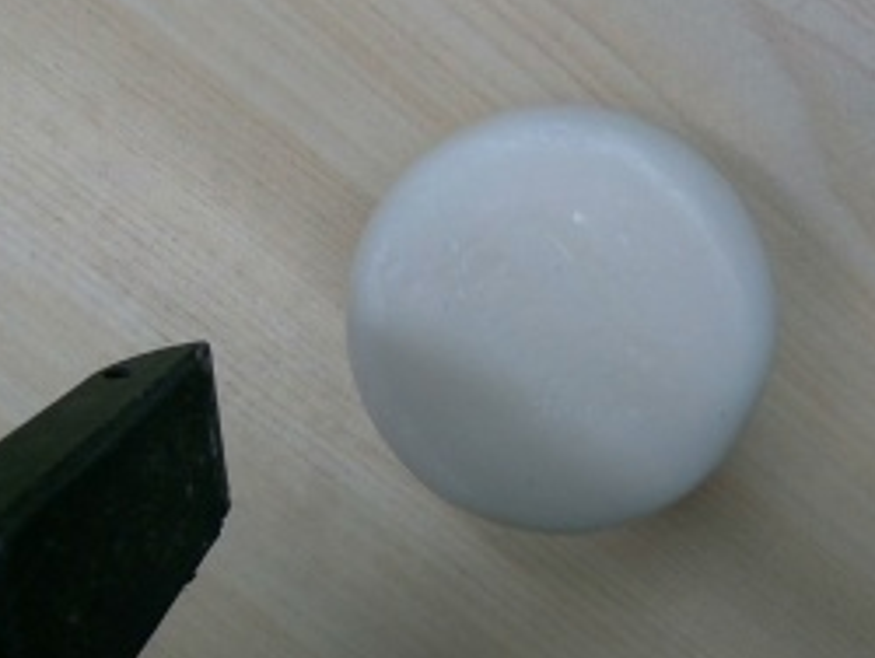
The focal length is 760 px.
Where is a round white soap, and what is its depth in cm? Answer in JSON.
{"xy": [565, 299], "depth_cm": 10.9}
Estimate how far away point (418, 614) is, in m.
0.15
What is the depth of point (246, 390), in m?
0.15
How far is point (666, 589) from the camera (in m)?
0.15
